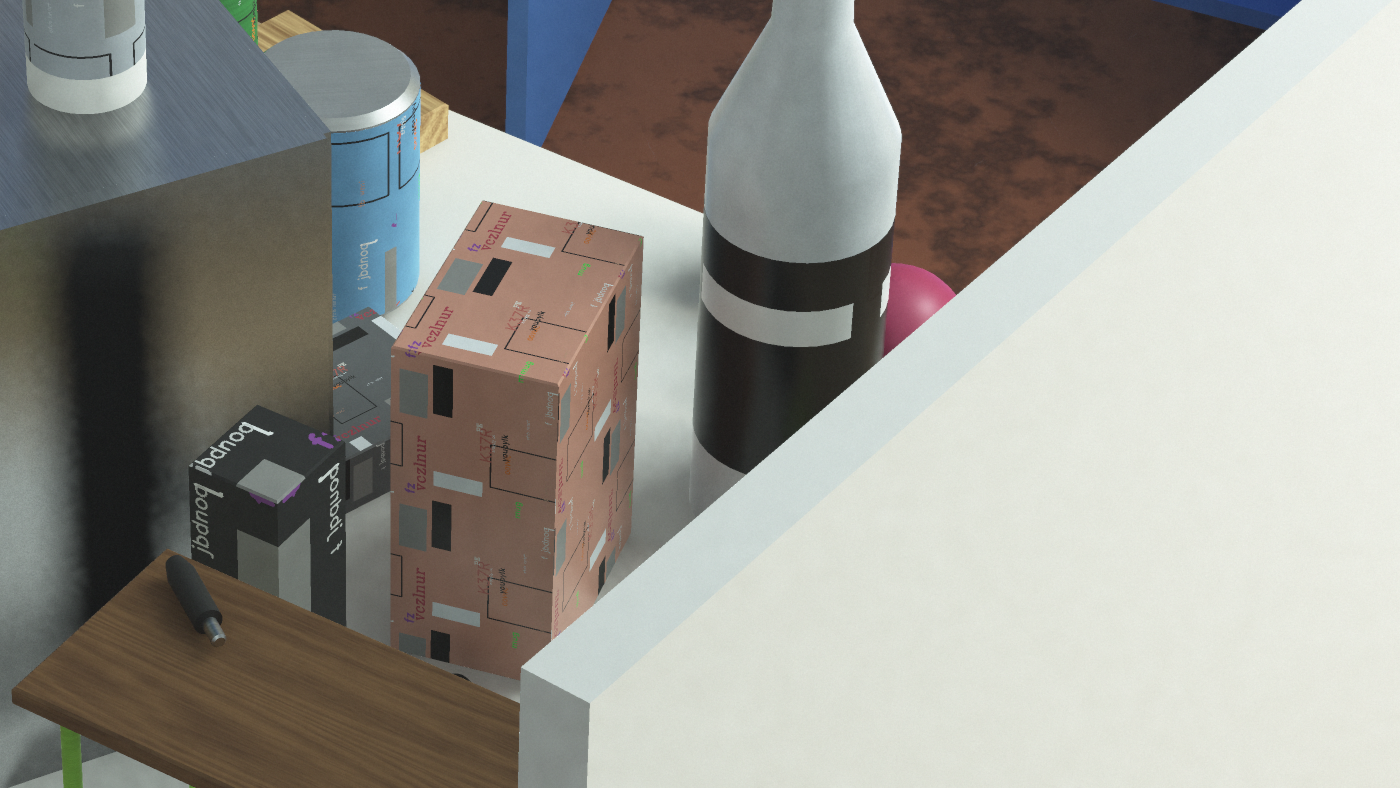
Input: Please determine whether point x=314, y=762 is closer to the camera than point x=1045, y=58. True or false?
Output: true
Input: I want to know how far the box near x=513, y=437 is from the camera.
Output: 1.79 m
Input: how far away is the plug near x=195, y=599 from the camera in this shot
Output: 1.57 m
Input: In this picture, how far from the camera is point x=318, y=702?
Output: 1.55 m
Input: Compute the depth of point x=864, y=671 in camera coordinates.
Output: 1.21 m
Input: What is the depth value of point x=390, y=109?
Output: 1.98 m
